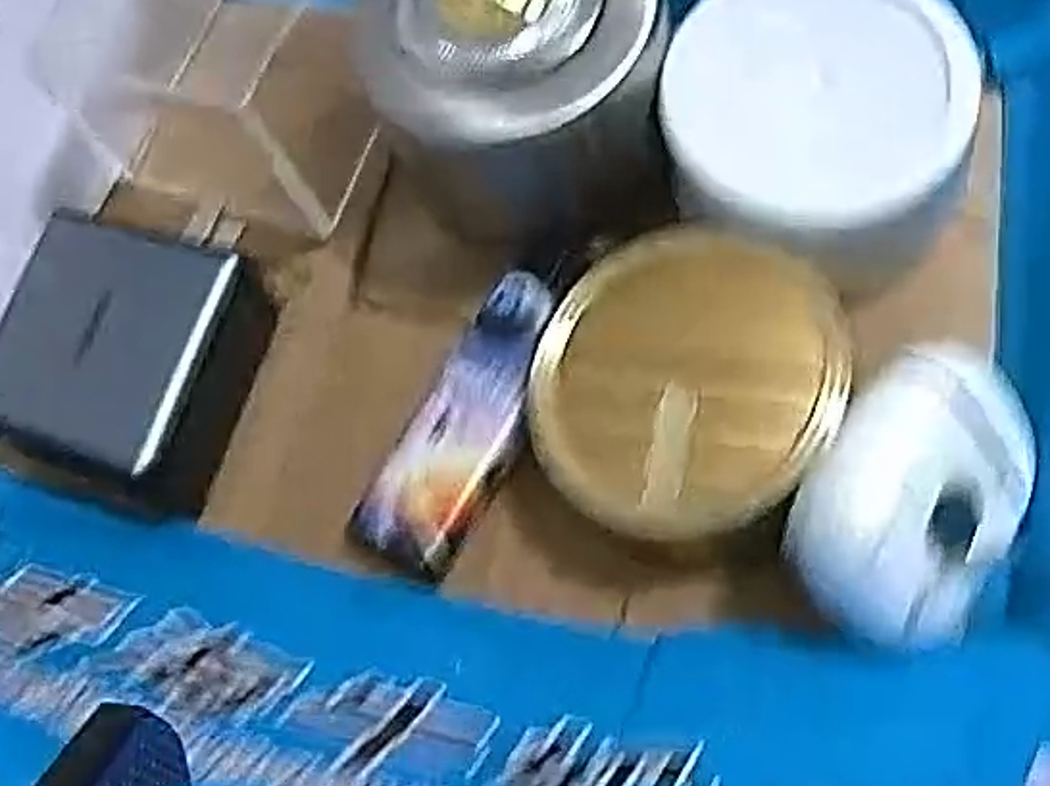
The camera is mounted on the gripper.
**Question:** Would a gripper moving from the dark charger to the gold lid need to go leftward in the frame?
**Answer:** No

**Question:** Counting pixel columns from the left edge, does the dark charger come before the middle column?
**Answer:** Yes

